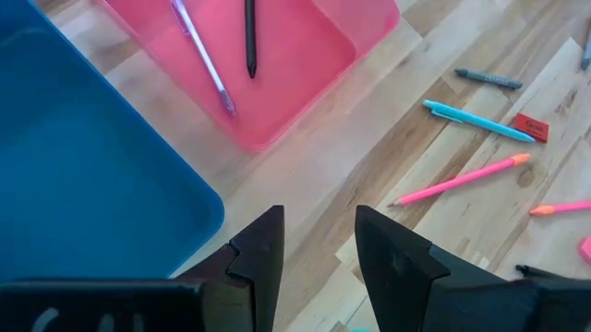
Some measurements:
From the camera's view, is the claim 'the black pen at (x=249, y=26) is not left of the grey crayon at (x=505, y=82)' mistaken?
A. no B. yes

B.

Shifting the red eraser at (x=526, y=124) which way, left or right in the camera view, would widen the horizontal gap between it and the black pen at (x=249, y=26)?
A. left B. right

B.

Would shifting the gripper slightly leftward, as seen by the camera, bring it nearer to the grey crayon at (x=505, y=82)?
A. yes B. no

B.

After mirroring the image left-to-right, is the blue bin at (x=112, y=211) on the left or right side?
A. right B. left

A.

